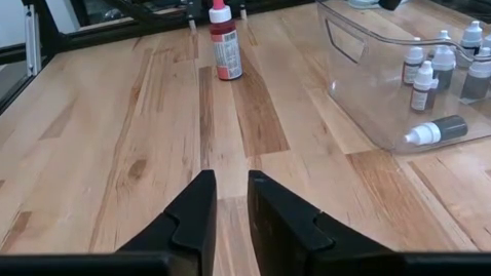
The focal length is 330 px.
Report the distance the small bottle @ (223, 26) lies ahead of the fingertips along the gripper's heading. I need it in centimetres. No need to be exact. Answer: About 35 centimeters
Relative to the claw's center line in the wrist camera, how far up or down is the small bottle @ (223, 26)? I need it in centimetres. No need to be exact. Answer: Up: 3 centimeters
